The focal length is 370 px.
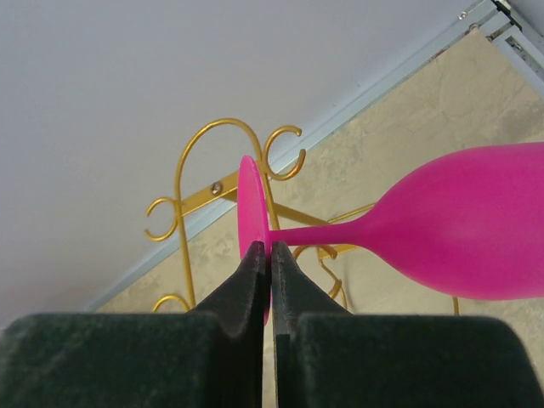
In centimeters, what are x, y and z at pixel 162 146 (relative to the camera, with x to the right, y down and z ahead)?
(-15.6, -8.2, 52.9)

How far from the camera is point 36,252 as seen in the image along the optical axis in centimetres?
65.0

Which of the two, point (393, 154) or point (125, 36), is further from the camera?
point (393, 154)

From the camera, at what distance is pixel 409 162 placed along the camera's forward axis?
0.518 m

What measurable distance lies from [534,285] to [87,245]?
27.65 inches

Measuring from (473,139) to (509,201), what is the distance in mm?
367

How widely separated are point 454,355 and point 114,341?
30 mm

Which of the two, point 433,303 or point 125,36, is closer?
point 125,36

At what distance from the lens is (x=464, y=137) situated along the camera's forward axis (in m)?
0.482

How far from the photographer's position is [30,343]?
0.106 feet

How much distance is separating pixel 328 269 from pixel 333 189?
12.7 cm

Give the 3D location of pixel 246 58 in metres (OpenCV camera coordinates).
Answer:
(-0.030, -0.176, 0.448)

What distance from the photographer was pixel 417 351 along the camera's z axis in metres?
0.032

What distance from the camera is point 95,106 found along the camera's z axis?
427mm

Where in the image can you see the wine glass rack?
(200, 199)

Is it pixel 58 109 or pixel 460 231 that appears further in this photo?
pixel 58 109

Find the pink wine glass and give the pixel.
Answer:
(501,221)

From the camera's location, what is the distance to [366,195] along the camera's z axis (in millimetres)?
547

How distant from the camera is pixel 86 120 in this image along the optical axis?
0.438 meters
